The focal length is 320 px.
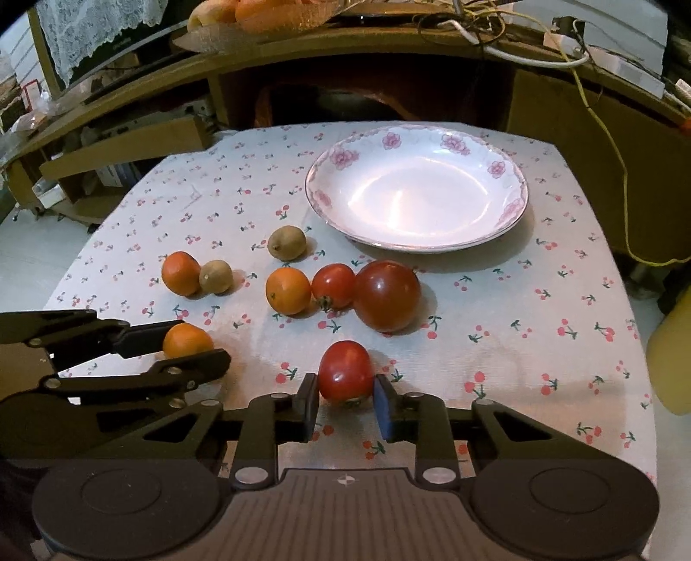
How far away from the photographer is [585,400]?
0.15 metres

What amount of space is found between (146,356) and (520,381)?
0.26 m

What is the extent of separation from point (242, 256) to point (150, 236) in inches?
5.22

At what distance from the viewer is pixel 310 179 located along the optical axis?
24.9cm

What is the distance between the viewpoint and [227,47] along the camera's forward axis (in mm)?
293

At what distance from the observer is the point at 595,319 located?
6.91 inches

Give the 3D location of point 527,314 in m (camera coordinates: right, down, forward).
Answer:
(0.119, 0.007, 0.189)

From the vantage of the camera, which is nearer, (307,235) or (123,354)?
(123,354)

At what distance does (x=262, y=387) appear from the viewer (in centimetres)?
18.5

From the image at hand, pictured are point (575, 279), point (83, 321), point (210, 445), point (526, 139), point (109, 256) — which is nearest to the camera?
point (210, 445)

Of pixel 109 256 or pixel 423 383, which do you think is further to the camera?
pixel 109 256

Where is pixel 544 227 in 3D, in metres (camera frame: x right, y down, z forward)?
(0.169, -0.066, 0.233)

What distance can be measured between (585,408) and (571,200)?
21.4 centimetres

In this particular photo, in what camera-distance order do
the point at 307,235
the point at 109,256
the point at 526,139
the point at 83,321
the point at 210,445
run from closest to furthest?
the point at 210,445
the point at 83,321
the point at 307,235
the point at 109,256
the point at 526,139

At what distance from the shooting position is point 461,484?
0.175 ft

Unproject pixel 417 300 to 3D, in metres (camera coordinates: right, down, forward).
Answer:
(0.040, -0.002, 0.180)

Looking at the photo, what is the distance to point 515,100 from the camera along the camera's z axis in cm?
29.8

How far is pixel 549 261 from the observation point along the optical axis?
0.693 feet

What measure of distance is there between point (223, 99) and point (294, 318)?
0.38 meters

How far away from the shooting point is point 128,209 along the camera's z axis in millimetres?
329

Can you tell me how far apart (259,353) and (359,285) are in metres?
0.08

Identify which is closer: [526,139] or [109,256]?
[109,256]

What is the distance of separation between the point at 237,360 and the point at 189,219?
0.18 metres
